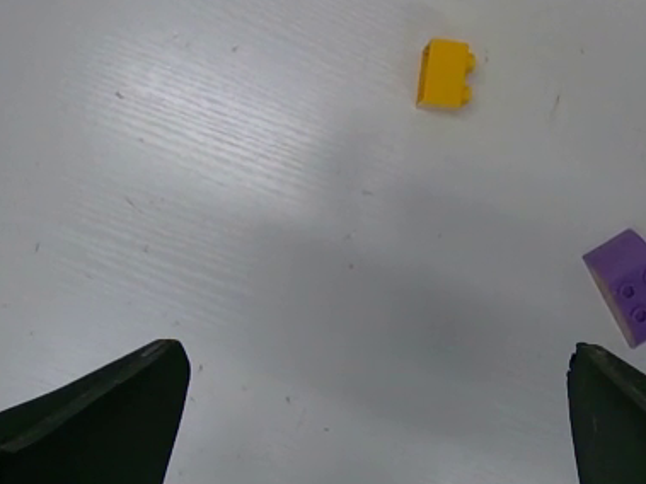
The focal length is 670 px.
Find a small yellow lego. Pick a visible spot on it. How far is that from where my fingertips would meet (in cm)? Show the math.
Where the fingertips would meet: at (363, 359), depth ≈ 14.9 cm
Small yellow lego: at (449, 60), depth ≈ 32.7 cm
Forward = object depth - fingertip depth = 32.7 - 14.9 = 17.8 cm
Right of the fingertips ≈ 3.5 cm
Down from the fingertips ≈ -12.6 cm
Distance = sqrt(forward^2 + right^2 + down^2) = sqrt(17.8^2 + 3.5^2 + (-12.6)^2) = 22.1 cm
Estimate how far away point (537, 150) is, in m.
0.367
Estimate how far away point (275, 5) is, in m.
0.343
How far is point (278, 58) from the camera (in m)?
0.348
